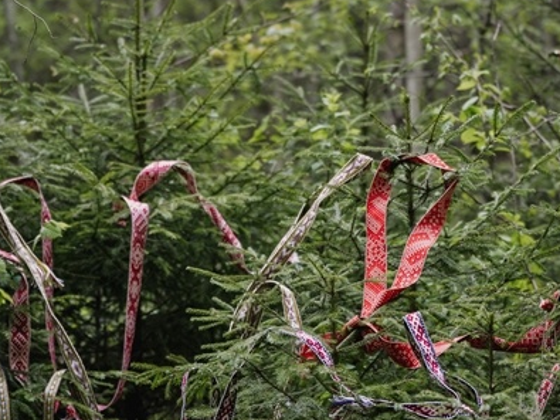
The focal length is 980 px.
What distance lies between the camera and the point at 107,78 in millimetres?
4604

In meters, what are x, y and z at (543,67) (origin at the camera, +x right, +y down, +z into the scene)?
(2.19, -1.18, 8.07)

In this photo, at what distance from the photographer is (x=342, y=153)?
417cm

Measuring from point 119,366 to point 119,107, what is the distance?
1.24 meters

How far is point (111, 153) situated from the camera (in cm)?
476

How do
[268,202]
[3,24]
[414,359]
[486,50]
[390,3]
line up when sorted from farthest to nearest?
[3,24] > [390,3] > [486,50] > [268,202] > [414,359]

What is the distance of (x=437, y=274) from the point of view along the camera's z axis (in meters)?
3.59

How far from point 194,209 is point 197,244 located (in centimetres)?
21

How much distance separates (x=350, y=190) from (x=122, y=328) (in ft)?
4.87

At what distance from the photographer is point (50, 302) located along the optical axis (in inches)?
131

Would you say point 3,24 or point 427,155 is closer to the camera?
point 427,155

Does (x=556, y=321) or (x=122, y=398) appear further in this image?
(x=122, y=398)

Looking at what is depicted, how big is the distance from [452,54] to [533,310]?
4.13 m

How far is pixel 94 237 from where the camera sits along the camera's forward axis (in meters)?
4.45

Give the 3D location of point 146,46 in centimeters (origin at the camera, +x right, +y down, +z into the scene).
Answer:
(-63, -78, 471)

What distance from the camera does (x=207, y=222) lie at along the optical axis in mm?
4575

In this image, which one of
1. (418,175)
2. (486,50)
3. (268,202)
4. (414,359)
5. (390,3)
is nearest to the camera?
(414,359)

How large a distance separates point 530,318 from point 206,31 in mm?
2559

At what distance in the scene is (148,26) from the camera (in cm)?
490

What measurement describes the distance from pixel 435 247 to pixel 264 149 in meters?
1.74

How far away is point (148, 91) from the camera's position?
15.1ft

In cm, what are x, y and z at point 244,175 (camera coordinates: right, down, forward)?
(-17, -16, 466)
